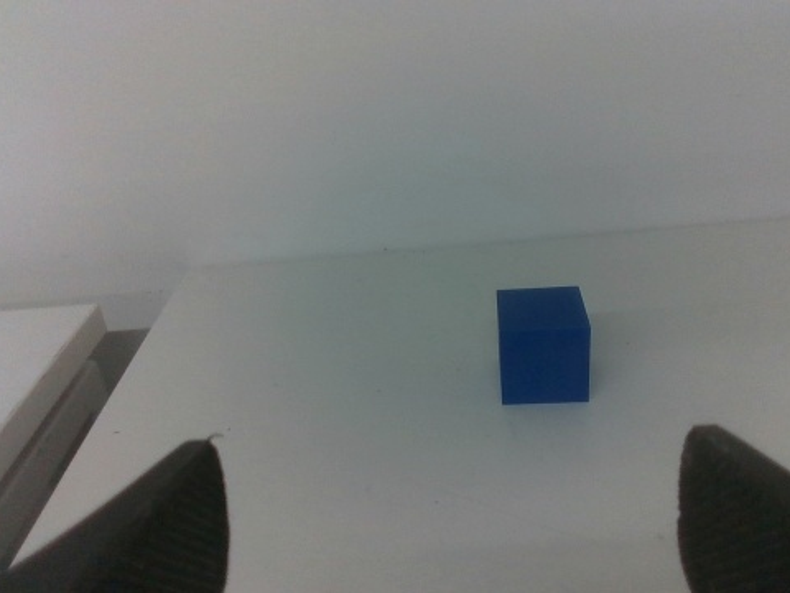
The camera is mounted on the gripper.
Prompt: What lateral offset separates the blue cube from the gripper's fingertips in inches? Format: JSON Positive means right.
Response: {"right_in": 2.3}

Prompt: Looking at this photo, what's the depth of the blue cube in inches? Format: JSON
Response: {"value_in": 16.0}

